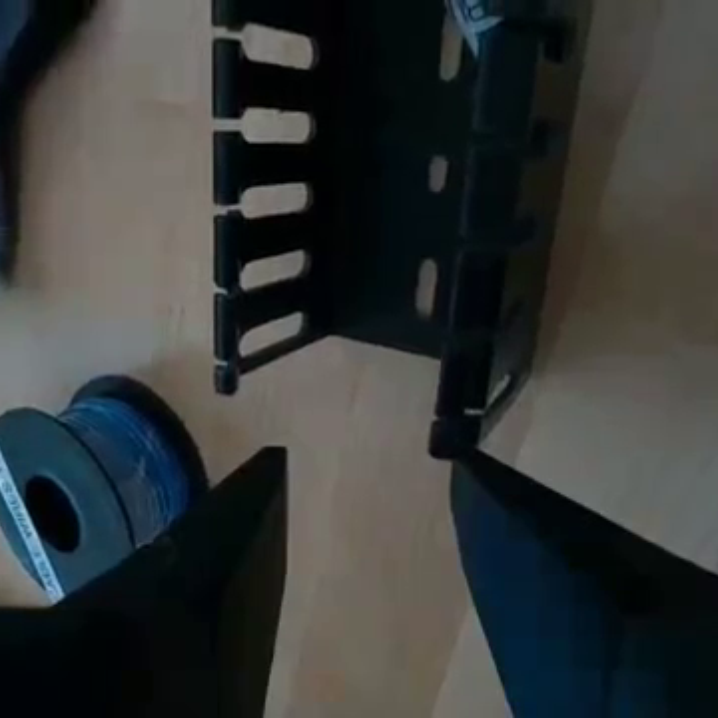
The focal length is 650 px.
left-right and up-down from the gripper's centerline to the small spool ... left 78 millimetres, down 47 millimetres
forward distance from the jaw tips along the gripper's axis to the small spool ... 64 millimetres
